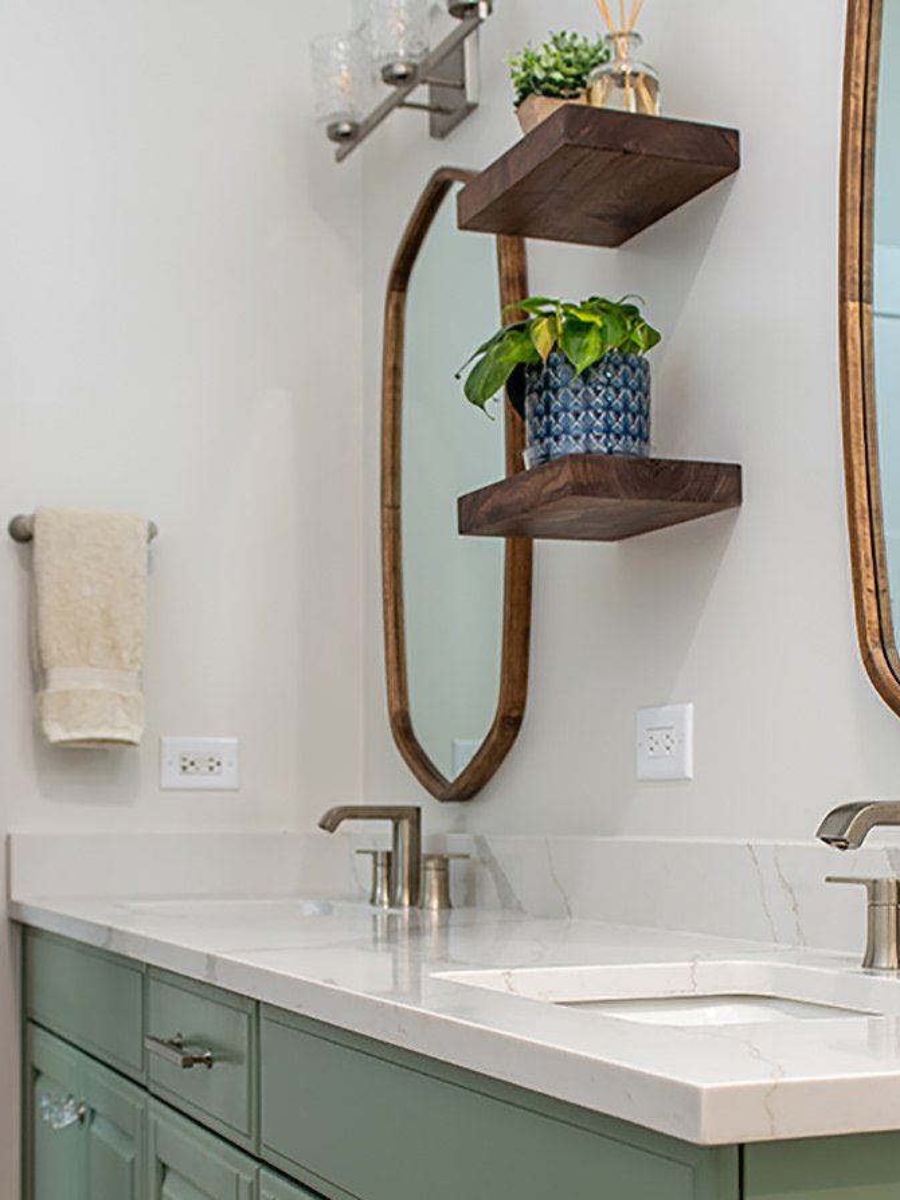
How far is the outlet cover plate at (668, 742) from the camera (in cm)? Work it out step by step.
Edge pixels: (663, 705), (663, 782)
Physical size ≈ 8.9 cm
Size in pixels = 782 - 705 = 77 px
Focal length ≈ 1750 px
Distance from the camera = focal length * physical size / size in pixels = 1750 * 8.9 / 77 = 202.3 cm
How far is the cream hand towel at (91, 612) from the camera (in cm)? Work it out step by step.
Edge pixels: (89, 509), (89, 746)
Physical size ≈ 35.8 cm
Size in pixels = 746 - 509 = 237 px
Distance from the camera = focal length * physical size / size in pixels = 1750 * 35.8 / 237 = 264.3 cm
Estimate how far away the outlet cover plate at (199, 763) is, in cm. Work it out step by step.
Edge pixels: (159, 763), (239, 763)
Physical size ≈ 13.0 cm
Size in pixels = 239 - 159 = 80 px
Distance from the camera = focal length * physical size / size in pixels = 1750 * 13.0 / 80 = 284.4 cm
